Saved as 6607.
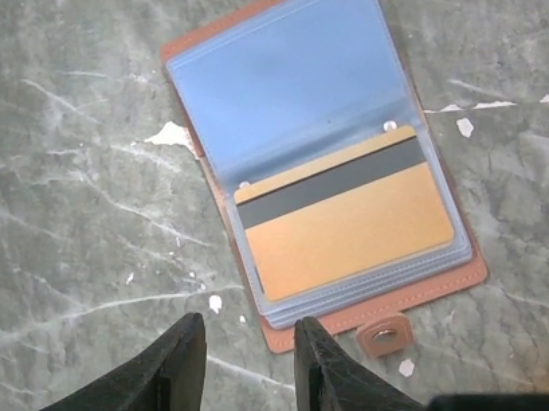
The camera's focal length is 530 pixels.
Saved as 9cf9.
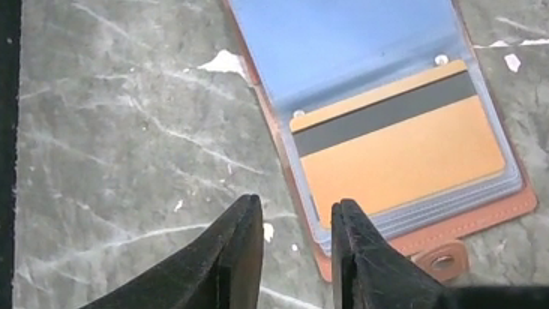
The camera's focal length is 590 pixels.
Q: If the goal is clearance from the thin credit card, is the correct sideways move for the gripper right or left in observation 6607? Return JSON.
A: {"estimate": "left"}
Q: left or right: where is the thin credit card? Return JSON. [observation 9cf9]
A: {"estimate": "right"}
